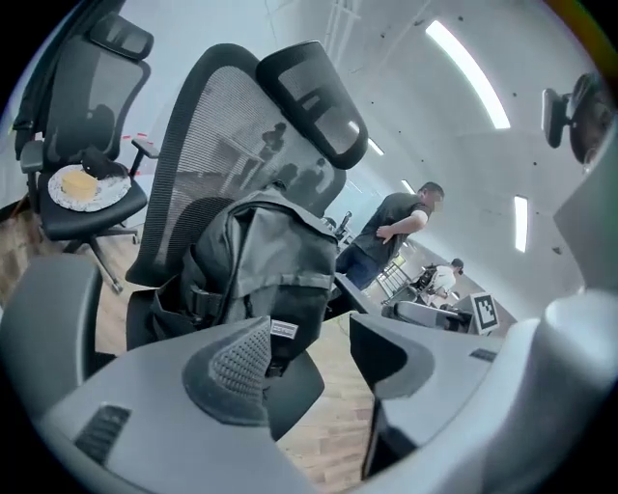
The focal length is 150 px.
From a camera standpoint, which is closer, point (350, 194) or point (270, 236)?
point (270, 236)

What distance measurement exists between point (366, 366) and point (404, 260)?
6084mm

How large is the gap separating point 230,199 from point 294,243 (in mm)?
186

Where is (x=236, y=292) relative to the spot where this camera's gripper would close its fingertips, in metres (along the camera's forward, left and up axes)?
(0.054, 0.101, -0.004)

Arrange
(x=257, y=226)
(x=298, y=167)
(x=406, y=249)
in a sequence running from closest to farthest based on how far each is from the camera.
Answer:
(x=257, y=226), (x=298, y=167), (x=406, y=249)

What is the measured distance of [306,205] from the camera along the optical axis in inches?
17.93

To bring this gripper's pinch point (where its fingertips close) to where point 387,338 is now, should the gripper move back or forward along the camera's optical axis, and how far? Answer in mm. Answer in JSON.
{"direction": "back", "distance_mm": 44}

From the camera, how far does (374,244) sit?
1.052 metres

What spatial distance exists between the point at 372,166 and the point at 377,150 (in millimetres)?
1021

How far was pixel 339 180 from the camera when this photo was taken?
19.30 inches

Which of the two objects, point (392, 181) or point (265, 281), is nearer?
point (265, 281)

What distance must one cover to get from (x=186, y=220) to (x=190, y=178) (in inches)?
3.31

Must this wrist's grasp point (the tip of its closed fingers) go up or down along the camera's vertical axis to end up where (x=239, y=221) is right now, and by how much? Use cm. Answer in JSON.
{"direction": "up", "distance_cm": 8.8}

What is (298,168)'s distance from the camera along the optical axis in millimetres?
373

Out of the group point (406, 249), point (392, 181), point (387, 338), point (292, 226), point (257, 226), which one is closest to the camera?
point (387, 338)

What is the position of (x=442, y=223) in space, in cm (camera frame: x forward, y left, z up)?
(363.0, -410.6, 72.0)

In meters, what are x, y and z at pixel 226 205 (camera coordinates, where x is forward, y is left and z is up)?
(0.290, 0.188, 0.089)

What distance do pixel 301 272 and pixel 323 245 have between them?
64 millimetres

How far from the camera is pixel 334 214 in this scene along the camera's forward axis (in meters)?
4.628

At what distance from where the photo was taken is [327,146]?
36.7 cm

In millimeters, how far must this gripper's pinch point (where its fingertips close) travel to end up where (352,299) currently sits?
343

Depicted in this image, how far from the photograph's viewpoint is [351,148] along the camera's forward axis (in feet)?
1.234

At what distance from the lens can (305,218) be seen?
0.235 meters

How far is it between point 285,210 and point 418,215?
0.982 m

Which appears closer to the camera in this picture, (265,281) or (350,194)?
(265,281)

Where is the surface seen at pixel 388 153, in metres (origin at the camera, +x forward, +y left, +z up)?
(3.674, -2.331, 2.801)

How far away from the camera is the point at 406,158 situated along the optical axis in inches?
138.66
